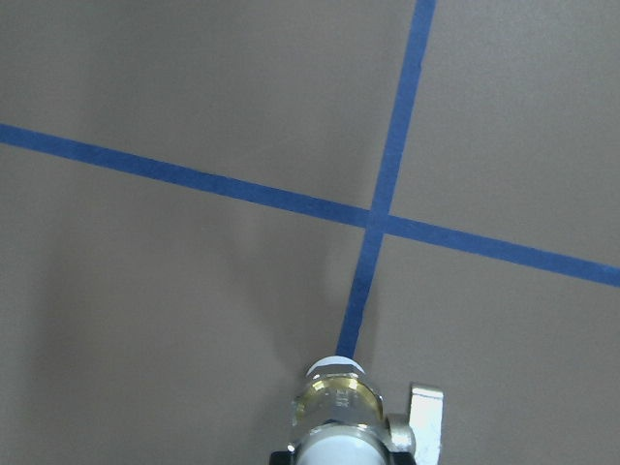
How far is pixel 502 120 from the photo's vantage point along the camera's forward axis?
235 mm

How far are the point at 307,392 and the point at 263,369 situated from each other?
0.197 ft

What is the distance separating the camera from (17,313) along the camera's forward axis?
245 millimetres

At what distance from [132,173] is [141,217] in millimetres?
24

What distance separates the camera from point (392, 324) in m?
0.243

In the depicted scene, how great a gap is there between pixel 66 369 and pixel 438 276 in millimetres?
210

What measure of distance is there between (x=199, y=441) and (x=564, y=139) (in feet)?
0.837

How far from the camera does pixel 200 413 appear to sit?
24.8cm

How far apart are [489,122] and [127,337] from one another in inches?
8.87

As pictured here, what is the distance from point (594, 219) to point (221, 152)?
0.658 feet

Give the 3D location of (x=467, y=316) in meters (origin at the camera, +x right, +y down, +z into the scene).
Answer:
(0.085, 0.044, 0.242)

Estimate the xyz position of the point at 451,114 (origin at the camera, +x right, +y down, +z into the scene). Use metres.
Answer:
(0.074, -0.063, 0.235)

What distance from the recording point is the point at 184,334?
24.5 centimetres

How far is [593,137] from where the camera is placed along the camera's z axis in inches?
9.24

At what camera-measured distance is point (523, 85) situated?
0.233 m

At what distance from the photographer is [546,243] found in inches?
9.41

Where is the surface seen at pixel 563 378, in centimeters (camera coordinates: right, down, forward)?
(13.8, 7.8, 24.4)

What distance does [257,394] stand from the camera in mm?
247
